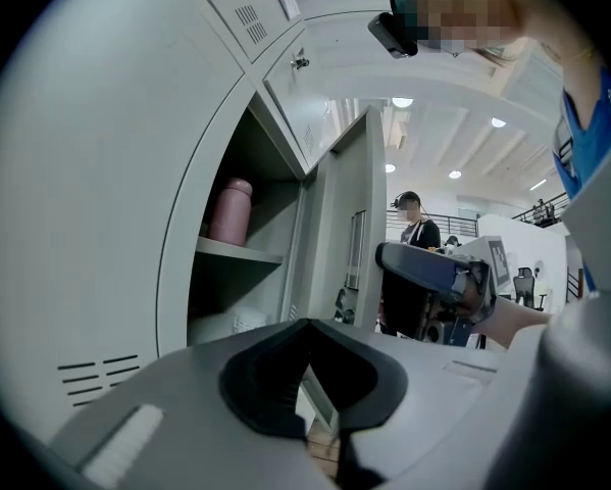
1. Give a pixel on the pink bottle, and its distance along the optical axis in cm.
(230, 212), 27 centimetres
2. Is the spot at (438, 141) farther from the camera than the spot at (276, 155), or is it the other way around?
spot at (438, 141)
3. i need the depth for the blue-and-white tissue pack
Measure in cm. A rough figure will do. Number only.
Can't see any blue-and-white tissue pack.
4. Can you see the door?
Yes.
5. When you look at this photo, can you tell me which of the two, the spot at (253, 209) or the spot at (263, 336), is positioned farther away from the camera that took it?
spot at (253, 209)
